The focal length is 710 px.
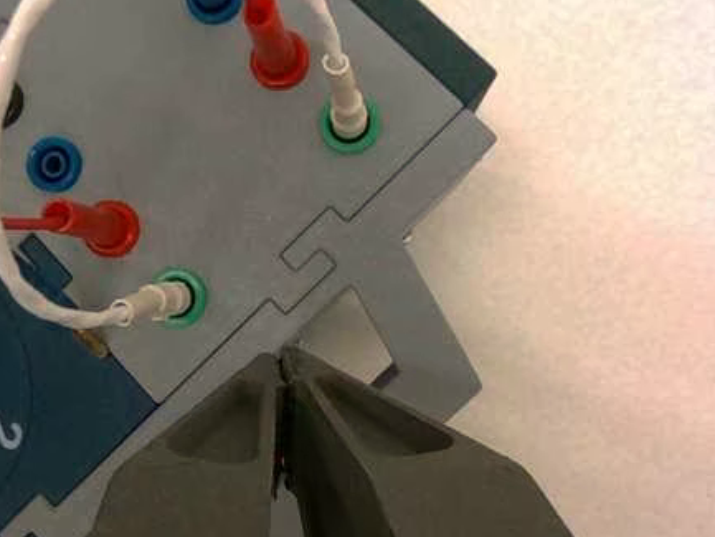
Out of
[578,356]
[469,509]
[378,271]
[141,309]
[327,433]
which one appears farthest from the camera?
[578,356]

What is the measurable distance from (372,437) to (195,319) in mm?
75

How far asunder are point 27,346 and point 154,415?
37 millimetres

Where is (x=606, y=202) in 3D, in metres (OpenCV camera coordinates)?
(0.080, -0.022, 0.246)

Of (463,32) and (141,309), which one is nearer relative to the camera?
(141,309)

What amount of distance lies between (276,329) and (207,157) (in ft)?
0.143

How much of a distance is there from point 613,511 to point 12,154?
0.702 ft

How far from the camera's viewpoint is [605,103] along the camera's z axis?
247 mm

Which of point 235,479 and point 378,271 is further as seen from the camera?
point 378,271

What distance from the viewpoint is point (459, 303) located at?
0.811ft

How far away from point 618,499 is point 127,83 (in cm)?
20.0

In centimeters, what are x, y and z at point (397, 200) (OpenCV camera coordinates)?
(0.8, -1.5, 16.1)

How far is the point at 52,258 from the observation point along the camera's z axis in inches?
6.44

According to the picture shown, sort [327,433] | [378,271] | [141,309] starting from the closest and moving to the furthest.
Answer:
[327,433] → [141,309] → [378,271]

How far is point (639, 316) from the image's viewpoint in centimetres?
24.5

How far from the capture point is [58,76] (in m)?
0.164

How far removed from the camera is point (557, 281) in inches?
9.70

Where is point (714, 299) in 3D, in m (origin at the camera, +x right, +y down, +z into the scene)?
(0.111, 0.010, 0.245)

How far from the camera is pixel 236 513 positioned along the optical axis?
0.244 ft

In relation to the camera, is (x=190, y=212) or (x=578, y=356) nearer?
(x=190, y=212)

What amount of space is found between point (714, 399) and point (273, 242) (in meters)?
0.162

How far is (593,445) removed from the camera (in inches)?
9.65

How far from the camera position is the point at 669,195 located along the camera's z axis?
0.246 metres
